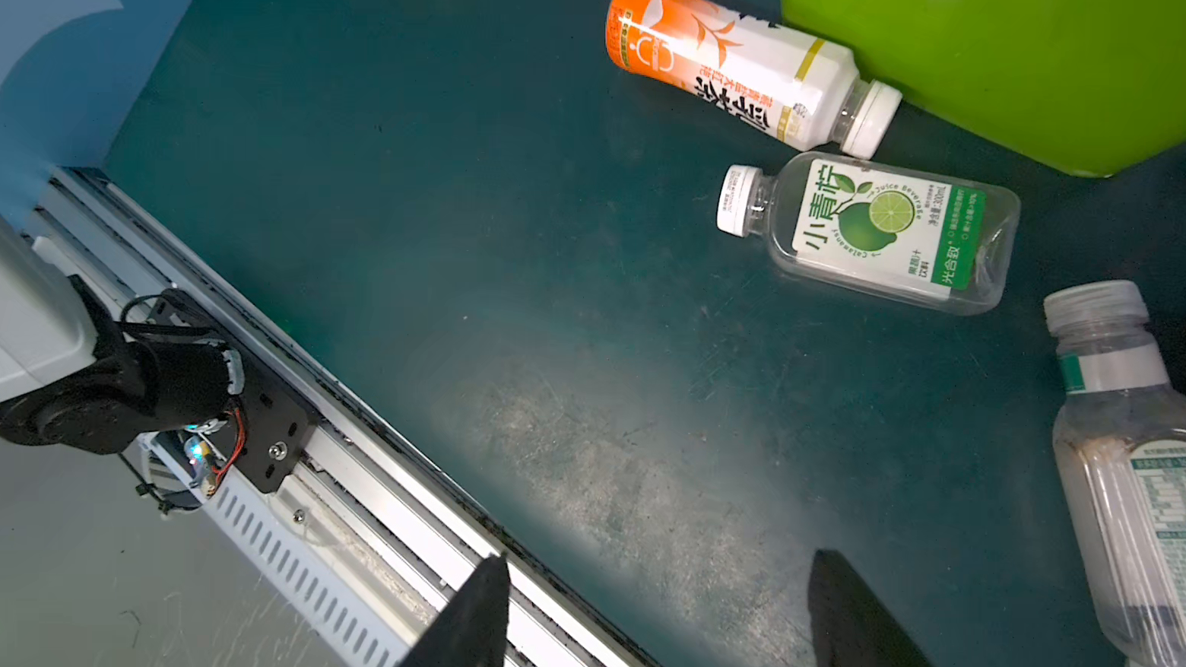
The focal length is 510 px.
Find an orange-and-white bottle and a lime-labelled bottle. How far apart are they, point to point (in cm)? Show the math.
Orange-and-white bottle: pixel (781, 79), depth ≈ 29.2 cm
Lime-labelled bottle: pixel (883, 231), depth ≈ 28.3 cm
Difference in the image plane ≈ 9.8 cm
Depth difference = 29.2 - 28.3 = 0.9 cm
Total distance = √(difference in the image plane² + depth difference²) = √(9.8² + 0.9²) = 9.8 cm
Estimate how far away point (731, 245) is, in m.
0.346
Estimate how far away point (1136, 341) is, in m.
0.251
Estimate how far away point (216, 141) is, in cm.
47.6
